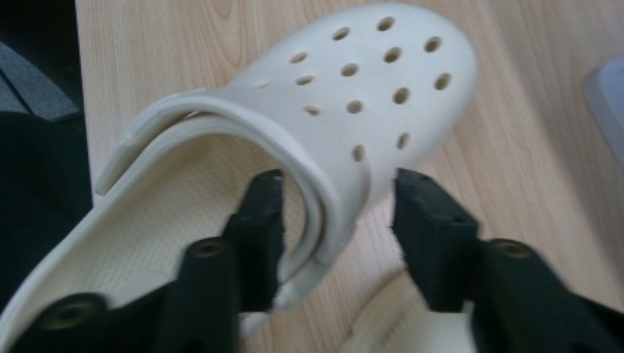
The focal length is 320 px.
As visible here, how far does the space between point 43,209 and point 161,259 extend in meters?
0.136

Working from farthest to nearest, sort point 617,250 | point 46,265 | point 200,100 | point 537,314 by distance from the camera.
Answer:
point 617,250, point 46,265, point 200,100, point 537,314

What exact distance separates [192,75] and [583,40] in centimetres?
27.8

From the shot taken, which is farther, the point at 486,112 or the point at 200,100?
the point at 486,112

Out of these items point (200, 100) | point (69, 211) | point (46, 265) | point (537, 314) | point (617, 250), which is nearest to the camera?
point (537, 314)

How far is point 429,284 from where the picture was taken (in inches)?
3.11

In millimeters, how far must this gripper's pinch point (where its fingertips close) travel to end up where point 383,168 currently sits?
30

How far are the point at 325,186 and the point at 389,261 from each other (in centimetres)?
11.7

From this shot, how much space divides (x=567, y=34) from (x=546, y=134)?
8.2cm

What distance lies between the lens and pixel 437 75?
0.489 feet

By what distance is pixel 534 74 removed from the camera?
221 millimetres

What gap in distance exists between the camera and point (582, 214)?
0.200 metres

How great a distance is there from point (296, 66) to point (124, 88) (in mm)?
131

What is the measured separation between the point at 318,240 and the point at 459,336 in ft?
0.454

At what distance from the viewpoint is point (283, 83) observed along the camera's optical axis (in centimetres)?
14.0

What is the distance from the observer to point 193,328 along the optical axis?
4.9cm

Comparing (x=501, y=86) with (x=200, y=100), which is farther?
(x=501, y=86)

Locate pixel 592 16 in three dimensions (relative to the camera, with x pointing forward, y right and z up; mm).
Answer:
(234, 207, 118)

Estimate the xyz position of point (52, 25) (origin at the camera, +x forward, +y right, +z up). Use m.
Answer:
(0.289, -0.236, 0.138)

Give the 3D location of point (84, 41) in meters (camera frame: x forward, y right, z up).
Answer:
(0.213, -0.152, 0.091)

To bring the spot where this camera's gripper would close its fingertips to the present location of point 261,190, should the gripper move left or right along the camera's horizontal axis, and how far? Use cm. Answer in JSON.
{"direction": "left", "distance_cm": 2.3}

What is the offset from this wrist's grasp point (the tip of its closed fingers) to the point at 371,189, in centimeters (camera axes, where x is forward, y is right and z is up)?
(1.1, 1.4, 0.4)

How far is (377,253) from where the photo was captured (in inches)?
7.50

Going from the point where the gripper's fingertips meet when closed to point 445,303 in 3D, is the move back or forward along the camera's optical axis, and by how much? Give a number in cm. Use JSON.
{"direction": "back", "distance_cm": 3.4}

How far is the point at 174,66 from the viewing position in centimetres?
21.3

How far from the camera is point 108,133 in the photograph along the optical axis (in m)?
0.201

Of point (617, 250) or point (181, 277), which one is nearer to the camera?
point (181, 277)
